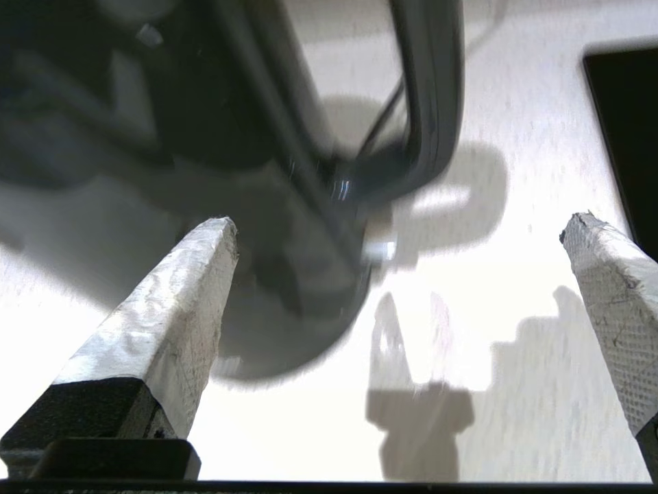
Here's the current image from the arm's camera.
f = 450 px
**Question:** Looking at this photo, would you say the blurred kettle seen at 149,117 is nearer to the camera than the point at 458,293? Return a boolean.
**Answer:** True

